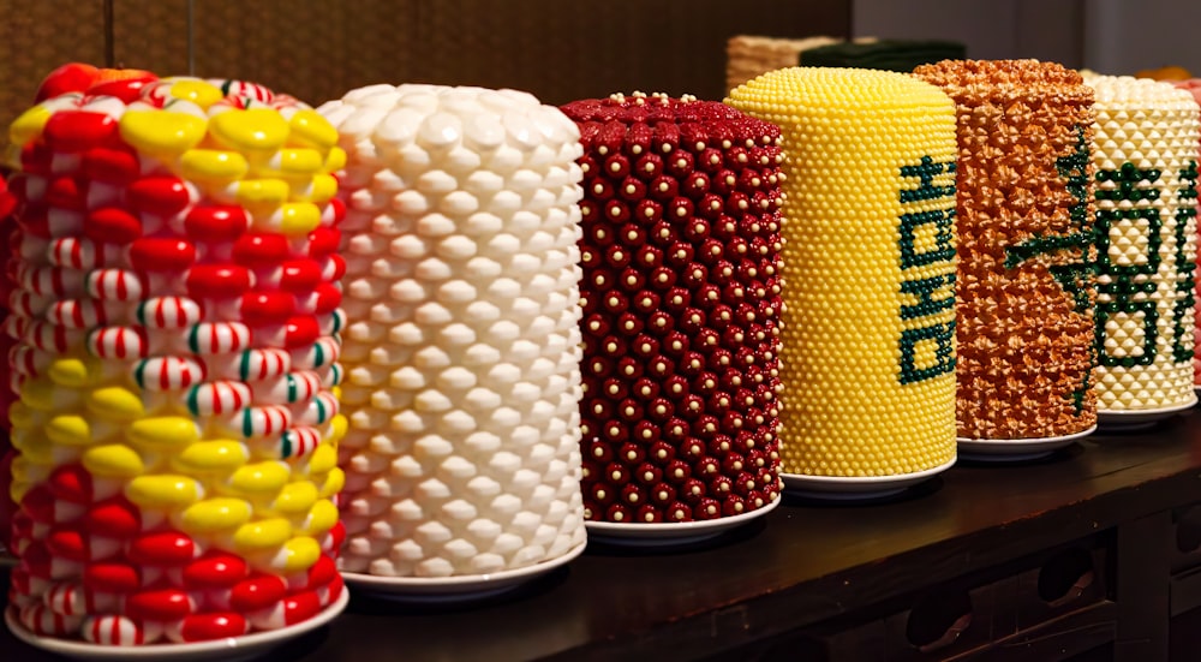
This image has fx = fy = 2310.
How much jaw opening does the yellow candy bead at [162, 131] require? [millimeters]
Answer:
around 21 millimeters
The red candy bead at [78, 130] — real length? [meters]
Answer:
around 0.037 meters
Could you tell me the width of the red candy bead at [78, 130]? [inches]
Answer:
around 0.8 inches
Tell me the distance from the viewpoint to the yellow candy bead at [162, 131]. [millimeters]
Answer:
around 1121 millimeters
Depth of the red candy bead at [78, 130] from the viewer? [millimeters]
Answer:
around 1130 millimeters
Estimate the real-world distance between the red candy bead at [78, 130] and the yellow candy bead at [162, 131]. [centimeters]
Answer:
around 4.4 centimeters
